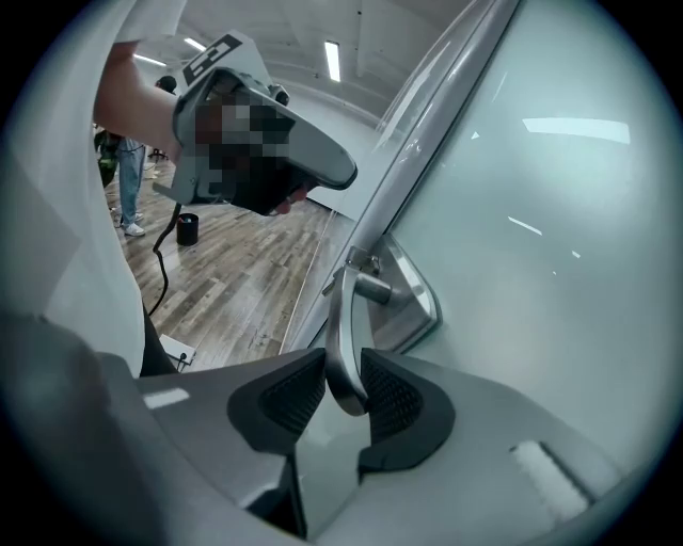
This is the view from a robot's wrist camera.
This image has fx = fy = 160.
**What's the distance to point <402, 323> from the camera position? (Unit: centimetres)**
Estimated at 13.2 centimetres.

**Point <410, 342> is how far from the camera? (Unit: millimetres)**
127 millimetres, roughly.

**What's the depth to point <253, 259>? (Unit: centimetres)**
Depth: 146.9 centimetres.

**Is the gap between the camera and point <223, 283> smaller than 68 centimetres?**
no

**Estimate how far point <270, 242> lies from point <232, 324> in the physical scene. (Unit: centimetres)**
~114.3 centimetres

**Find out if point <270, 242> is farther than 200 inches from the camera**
no

